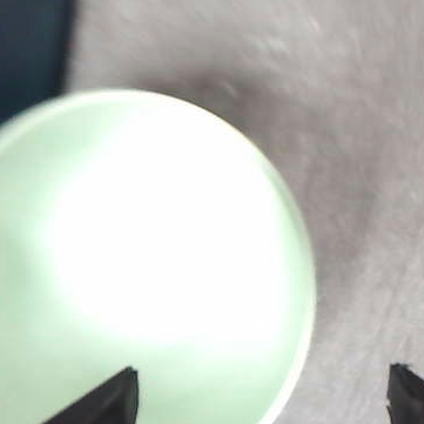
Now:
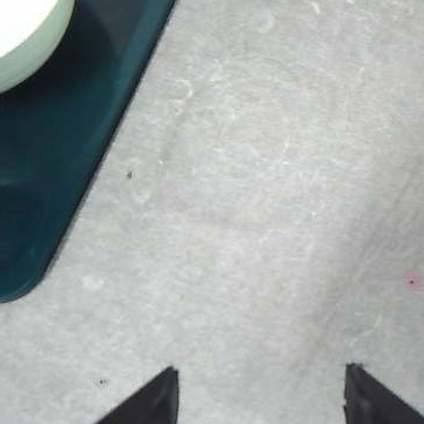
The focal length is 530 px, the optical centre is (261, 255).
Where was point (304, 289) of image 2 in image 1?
out of view
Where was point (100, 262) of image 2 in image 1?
out of view
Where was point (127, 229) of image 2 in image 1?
out of view
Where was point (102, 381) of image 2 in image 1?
out of view
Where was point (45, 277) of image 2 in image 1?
out of view
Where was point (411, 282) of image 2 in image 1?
out of view
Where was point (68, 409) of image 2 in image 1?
out of view
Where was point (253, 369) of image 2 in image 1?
out of view
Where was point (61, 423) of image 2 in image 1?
out of view
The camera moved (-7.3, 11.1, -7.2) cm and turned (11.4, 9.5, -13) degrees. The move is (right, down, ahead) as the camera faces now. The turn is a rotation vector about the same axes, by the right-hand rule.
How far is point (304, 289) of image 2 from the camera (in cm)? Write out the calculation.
Same point in image 1: out of view, so can't triangulate
Estimated depth: about 27.3 cm
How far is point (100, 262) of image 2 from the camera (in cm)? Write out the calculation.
Same point in image 1: out of view, so can't triangulate
Estimated depth: about 26.9 cm
